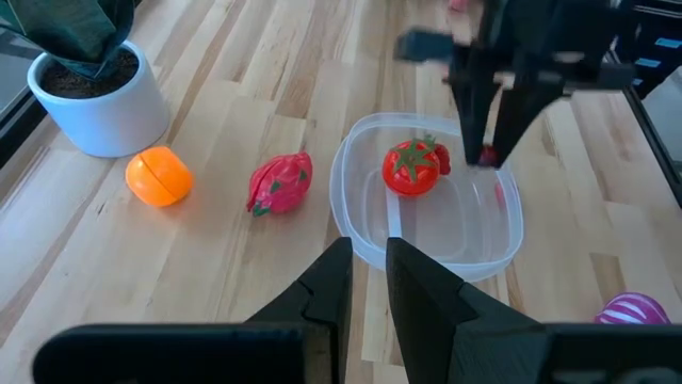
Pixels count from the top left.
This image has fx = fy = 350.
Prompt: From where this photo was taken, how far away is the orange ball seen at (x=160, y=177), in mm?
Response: It's about 290 millimetres away.

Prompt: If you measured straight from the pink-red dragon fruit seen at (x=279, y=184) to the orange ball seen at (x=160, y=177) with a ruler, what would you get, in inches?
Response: My estimate is 3.9 inches.

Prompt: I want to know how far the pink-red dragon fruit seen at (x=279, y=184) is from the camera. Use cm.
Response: Depth: 30.1 centimetres.

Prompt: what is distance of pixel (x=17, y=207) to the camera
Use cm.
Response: I'd say 30.7 centimetres.

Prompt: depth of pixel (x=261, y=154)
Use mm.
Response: Roughly 369 millimetres.

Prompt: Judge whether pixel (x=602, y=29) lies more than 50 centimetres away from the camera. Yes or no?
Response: No

